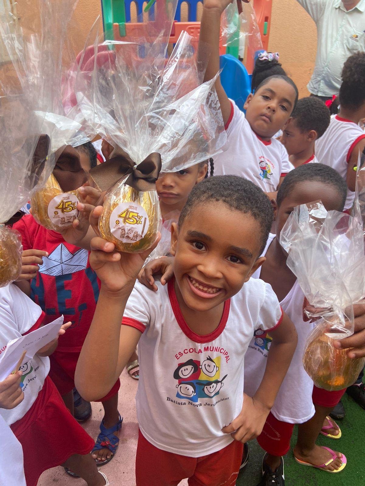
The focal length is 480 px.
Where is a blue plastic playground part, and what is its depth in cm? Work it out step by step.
Position in the image: (235, 80)
Edges: (226, 54), (244, 111)
Span in the image = sqrt((244 - 226)^2 + (111 - 54)^2) = 60 px
Actual span: about 24.6 cm
Depth = focal length * actual span / span in the image = 480 * 24.6 / 60 = 196.8 cm
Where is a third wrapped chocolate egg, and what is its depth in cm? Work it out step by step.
Position in the image: (130, 218)
Edges: (123, 181), (134, 252)
Span in the image = sqrt((134 - 123)^2 + (252 - 181)^2) = 72 px
Actual span: about 11.0 cm
Depth = focal length * actual span / span in the image = 480 * 11.0 / 72 = 73.3 cm
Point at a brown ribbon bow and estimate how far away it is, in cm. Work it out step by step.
Position in the image: (126, 167)
Edges: (89, 173), (160, 169)
Span in the image = sqrt((160 - 89)^2 + (173 - 169)^2) = 71 px
Actual span: about 10.8 cm
Depth = focal length * actual span / span in the image = 480 * 10.8 / 71 = 73.0 cm
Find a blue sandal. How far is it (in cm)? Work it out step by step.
Position in the image: (107, 440)
Edges: (98, 467), (119, 415)
Span in the image = sqrt((119 - 98)^2 + (467 - 415)^2) = 56 px
Actual span: about 14.8 cm
Depth = focal length * actual span / span in the image = 480 * 14.8 / 56 = 126.9 cm
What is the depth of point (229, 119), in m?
1.412
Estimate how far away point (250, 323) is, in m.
0.933
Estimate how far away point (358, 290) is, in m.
0.881
